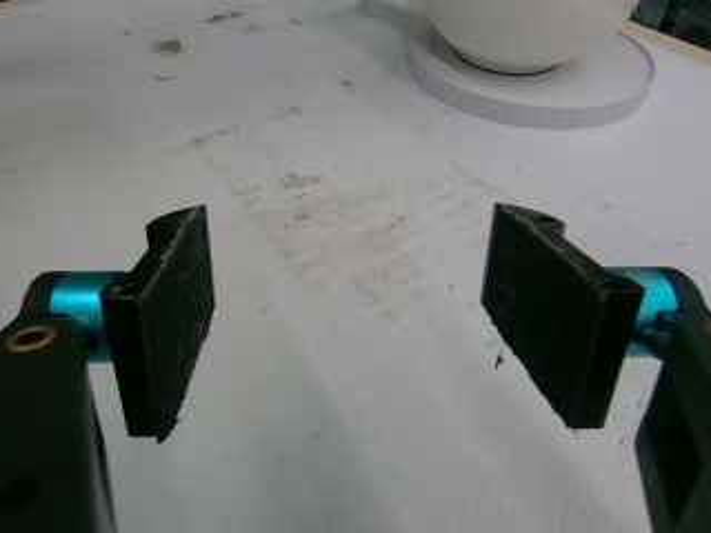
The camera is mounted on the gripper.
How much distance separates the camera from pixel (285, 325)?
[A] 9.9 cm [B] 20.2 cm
[B]
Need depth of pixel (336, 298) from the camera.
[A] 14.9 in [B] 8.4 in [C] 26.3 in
[B]
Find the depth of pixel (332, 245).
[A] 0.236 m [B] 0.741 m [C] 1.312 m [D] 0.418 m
[A]
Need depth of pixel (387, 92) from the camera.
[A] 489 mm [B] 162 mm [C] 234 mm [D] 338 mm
[D]
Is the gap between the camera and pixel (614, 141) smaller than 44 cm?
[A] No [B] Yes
[B]
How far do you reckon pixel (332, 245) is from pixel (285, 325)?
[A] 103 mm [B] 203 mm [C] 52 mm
[C]
